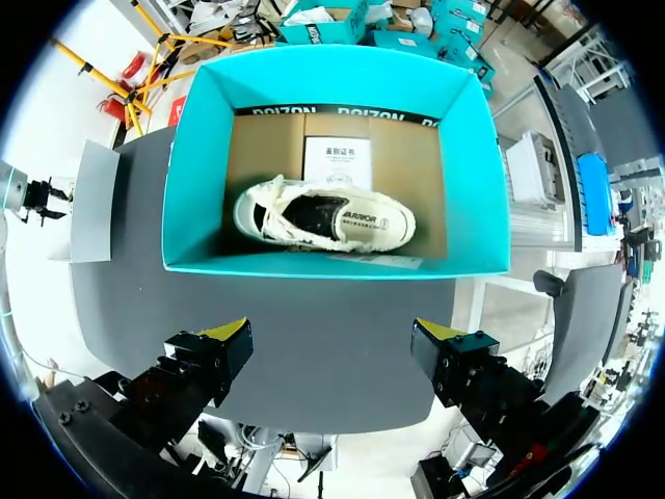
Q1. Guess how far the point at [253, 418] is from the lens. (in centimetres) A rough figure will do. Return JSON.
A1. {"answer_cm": 35}

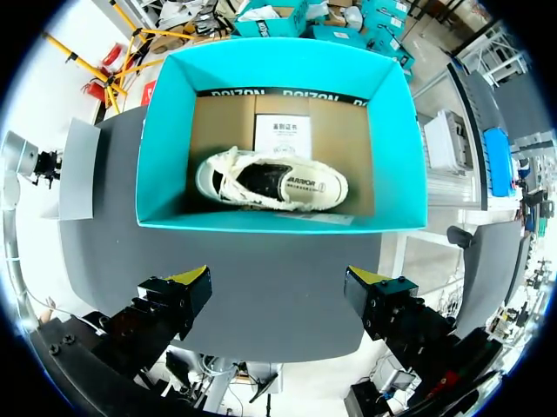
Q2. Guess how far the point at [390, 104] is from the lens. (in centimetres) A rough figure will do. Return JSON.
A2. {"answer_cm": 25}

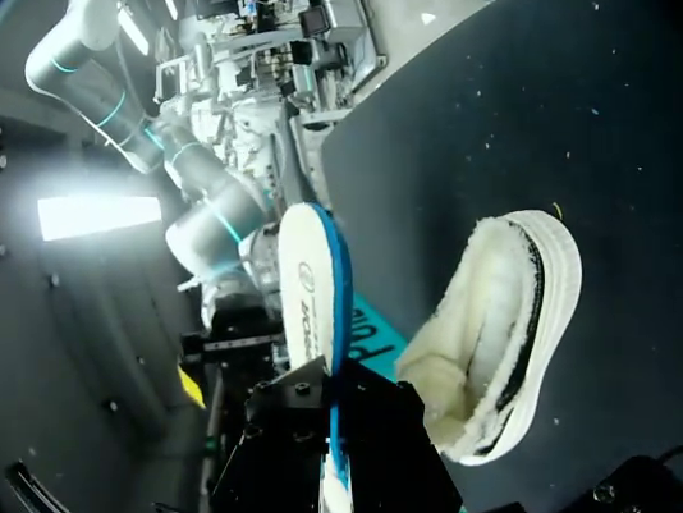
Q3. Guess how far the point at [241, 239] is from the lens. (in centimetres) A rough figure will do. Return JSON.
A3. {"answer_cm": 40}

